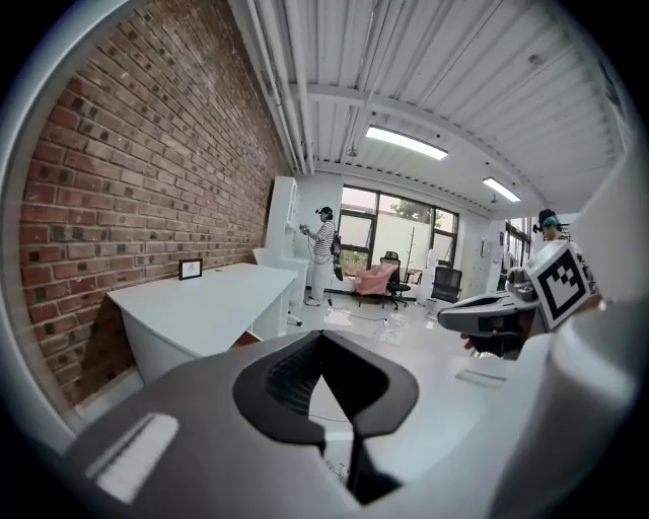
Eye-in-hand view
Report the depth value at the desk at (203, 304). 50.2 cm
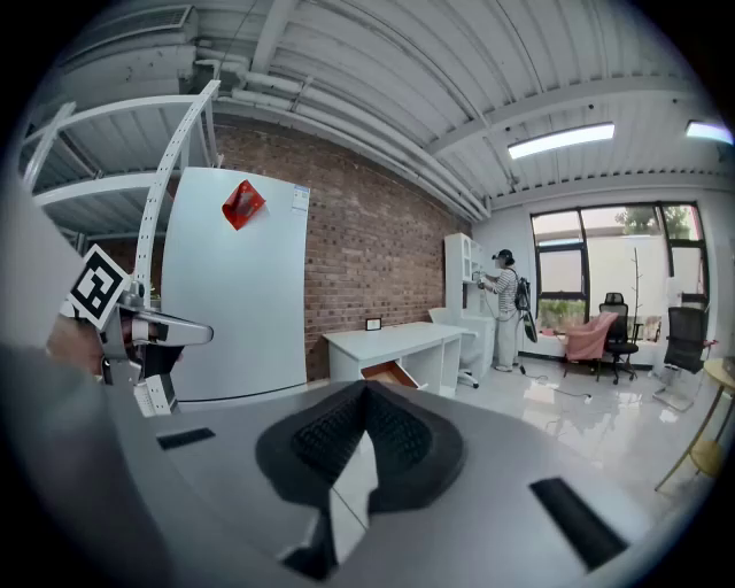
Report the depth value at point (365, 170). 157.5 cm
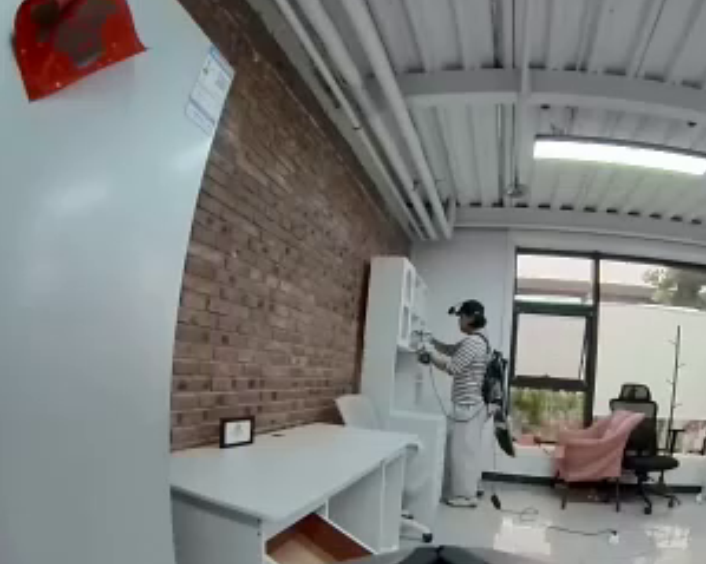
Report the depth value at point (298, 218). 194.4 cm
